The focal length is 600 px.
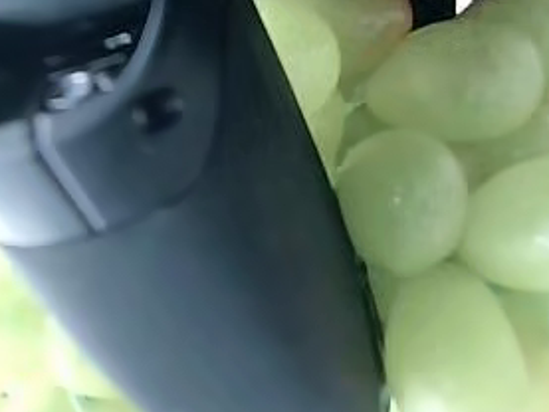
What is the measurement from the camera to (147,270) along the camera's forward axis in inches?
2.51

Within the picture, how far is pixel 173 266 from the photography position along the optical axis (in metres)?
0.064

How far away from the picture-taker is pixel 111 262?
6.3 cm

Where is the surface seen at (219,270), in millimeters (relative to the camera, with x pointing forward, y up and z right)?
(66, -7, -6)

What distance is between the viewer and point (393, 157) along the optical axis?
86mm

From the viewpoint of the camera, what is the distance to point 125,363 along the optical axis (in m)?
0.071

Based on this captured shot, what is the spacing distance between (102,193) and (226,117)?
0.046 feet

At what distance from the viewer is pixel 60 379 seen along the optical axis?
0.097 m

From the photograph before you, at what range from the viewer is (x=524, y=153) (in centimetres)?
9.2

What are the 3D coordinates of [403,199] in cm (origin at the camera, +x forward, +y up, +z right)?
(8.4, 0.1, 1.9)

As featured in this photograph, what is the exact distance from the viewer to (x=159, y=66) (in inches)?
2.18

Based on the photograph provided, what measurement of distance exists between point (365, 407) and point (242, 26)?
5.6cm

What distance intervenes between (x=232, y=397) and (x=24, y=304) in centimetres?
4.4

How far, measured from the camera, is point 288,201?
0.069 m

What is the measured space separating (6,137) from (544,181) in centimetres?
7.1

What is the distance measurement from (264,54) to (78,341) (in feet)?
0.128

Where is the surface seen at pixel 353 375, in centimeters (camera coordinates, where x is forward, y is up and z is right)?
(8.4, -2.4, 1.1)
